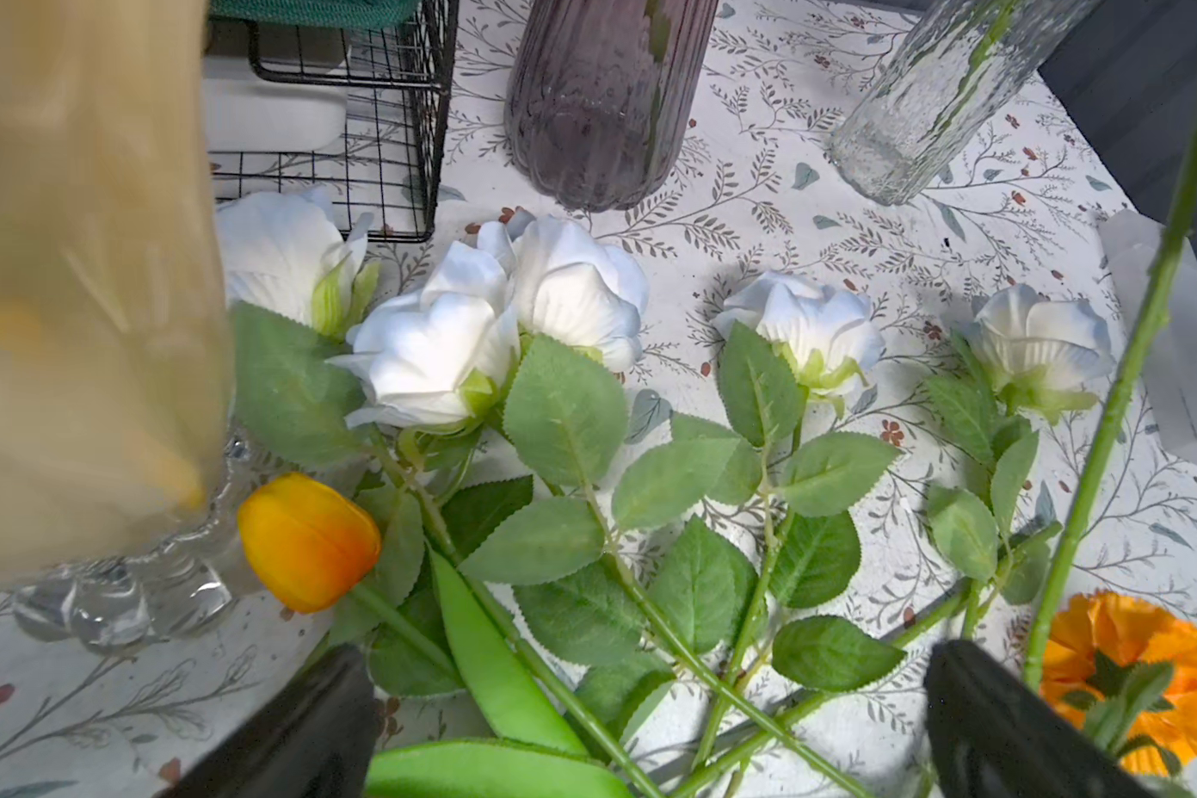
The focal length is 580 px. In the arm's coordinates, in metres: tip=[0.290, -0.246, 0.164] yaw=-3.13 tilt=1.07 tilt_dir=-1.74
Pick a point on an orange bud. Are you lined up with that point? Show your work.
Orange bud: pixel (310, 535)
Where the gripper would land if lowered straight down: (528, 706)
Offset right in the image ≈ -0.078 m
Offset up in the image ≈ 0.044 m
Image right, in the arm's axes = (cos(yaw), sin(yaw)) = (cos(-3.13), sin(-3.13)) = (-1.000, -0.012)
Image up, in the arm's axes = (-sin(yaw), cos(yaw)) = (0.012, -1.000)
Move = offset right × image right + offset up × image up = -0.078 × (-1.000, -0.012) + 0.044 × (0.012, -1.000) = (0.079, -0.043) m
Target = tip + move = (0.290, -0.246) + (0.079, -0.043) = (0.369, -0.289) m
Distance to move = √(0.079² + (-0.043)²) = 0.090 m
Lined up (within 0.02 m)? 0.090 ≥ 0.02, so no
